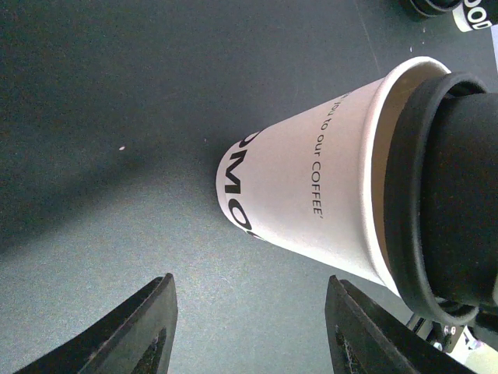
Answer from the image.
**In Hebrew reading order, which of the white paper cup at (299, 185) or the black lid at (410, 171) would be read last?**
the white paper cup

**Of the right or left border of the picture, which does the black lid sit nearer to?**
right

